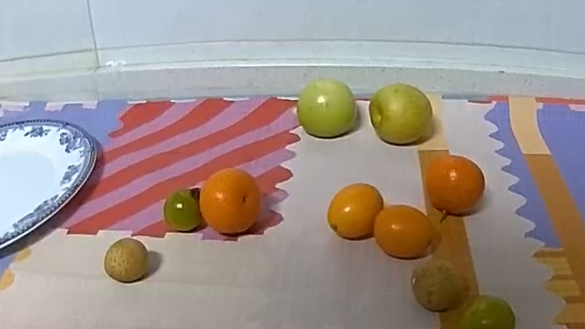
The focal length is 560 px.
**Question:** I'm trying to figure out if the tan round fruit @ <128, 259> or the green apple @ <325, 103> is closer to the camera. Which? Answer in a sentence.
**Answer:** Between the tan round fruit @ <128, 259> and the green apple @ <325, 103>, the one that comes first in depth is the tan round fruit.

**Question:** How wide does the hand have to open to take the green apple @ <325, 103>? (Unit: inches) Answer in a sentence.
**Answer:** The real width of the green apple @ <325, 103> is roughly 1.9 in.

